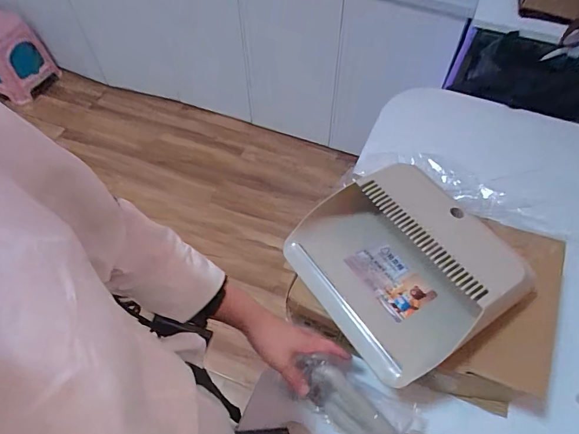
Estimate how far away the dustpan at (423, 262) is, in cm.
53.4
